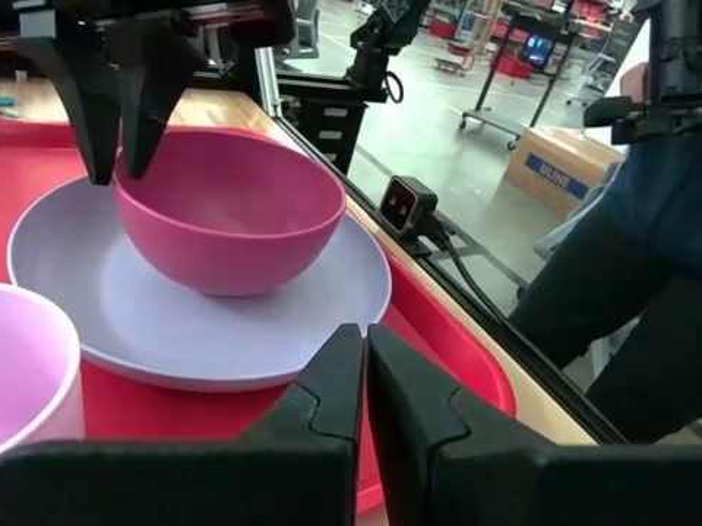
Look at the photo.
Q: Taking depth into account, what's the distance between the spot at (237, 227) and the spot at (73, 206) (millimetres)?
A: 121 millimetres
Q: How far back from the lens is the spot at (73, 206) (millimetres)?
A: 336 millimetres
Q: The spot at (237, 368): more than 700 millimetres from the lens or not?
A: No
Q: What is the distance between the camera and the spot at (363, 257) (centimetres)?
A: 37.6 centimetres
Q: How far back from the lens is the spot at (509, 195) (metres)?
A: 2.992 metres
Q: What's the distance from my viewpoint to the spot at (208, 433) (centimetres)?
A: 24.6 centimetres
